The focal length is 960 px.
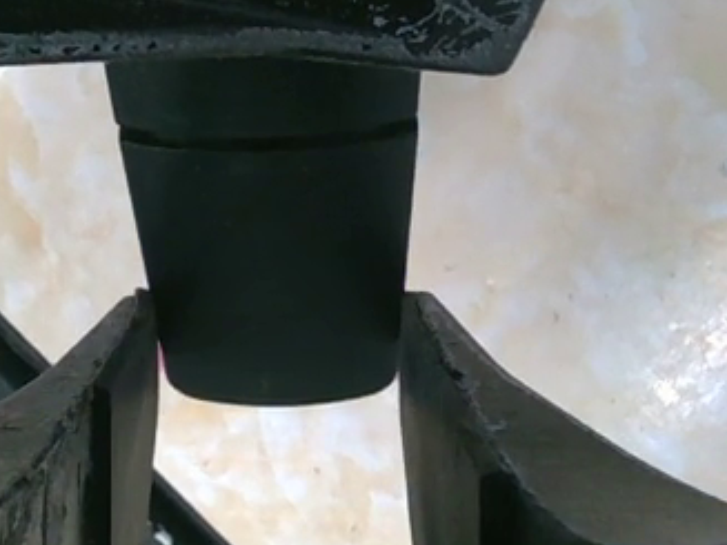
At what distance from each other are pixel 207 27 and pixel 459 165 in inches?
6.82

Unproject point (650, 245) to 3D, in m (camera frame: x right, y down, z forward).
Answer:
(0.074, -0.007, 0.255)

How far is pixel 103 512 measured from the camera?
0.095 metres

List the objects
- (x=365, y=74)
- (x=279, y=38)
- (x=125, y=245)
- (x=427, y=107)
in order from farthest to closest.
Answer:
1. (x=125, y=245)
2. (x=427, y=107)
3. (x=365, y=74)
4. (x=279, y=38)

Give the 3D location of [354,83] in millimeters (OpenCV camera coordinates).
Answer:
(-1, -23, 114)

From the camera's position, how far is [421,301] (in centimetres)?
13.8

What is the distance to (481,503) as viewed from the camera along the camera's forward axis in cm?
8.3

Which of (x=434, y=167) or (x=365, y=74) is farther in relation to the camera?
(x=434, y=167)

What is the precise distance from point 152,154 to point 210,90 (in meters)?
0.014

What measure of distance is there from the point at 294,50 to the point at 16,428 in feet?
0.149

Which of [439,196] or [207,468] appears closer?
[439,196]

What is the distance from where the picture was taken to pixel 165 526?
0.301 metres

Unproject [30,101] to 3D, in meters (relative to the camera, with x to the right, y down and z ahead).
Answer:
(-0.098, -0.050, 0.274)

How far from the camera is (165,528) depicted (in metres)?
0.301

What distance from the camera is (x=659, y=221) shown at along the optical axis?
9.97 inches

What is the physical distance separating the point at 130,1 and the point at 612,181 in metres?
0.187

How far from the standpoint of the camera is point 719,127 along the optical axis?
0.245 m

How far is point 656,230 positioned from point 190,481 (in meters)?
0.153

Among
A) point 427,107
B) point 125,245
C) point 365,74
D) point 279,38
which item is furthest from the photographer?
point 125,245

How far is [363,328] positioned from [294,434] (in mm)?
148

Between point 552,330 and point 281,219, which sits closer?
point 281,219

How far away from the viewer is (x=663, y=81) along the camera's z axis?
9.63 inches

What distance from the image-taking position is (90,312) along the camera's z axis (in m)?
0.287
